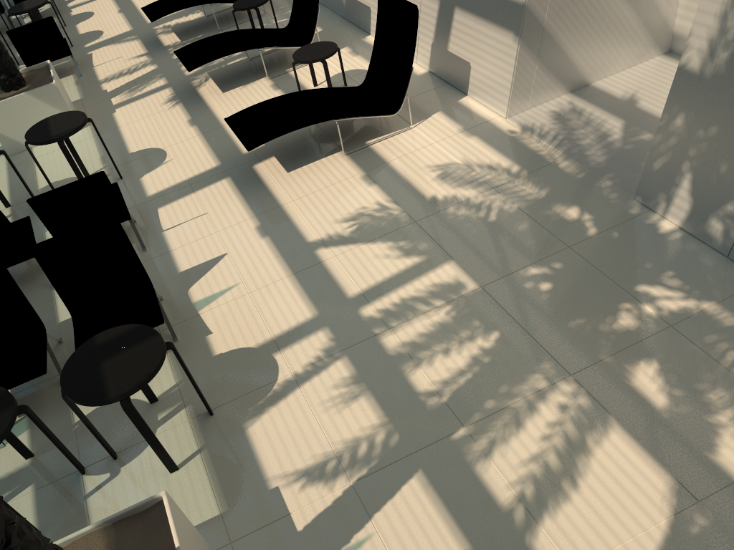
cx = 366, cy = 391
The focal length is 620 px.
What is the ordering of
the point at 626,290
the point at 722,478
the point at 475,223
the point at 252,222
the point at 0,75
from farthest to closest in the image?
the point at 0,75
the point at 252,222
the point at 475,223
the point at 626,290
the point at 722,478

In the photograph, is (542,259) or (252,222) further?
(252,222)

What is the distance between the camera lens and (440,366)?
4.47 m

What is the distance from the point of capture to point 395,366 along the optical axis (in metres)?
4.55

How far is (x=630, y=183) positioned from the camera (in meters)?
5.48

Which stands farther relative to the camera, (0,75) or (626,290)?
(0,75)

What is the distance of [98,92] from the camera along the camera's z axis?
9.33m

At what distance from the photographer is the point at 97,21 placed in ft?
38.7

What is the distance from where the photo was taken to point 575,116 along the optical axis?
6.39m

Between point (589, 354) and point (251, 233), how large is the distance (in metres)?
3.42

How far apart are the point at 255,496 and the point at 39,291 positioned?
3.59 meters

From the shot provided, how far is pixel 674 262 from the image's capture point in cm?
473

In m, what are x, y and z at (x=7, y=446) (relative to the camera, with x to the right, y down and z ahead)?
(-2.72, 0.42, 4.73)

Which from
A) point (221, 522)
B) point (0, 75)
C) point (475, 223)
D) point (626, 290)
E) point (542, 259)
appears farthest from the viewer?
point (0, 75)

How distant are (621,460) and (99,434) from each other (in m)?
3.40

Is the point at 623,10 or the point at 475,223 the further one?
the point at 623,10

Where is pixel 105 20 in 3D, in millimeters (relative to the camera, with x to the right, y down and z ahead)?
(-4924, -6994, 11777)

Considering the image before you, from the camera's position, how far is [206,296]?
5.52 m

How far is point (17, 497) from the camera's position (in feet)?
14.3

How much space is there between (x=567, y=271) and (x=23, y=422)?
4.40m

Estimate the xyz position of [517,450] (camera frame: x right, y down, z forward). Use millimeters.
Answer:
(938, 371, 3883)

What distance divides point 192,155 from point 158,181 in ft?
1.89

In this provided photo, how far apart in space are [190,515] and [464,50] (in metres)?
5.88
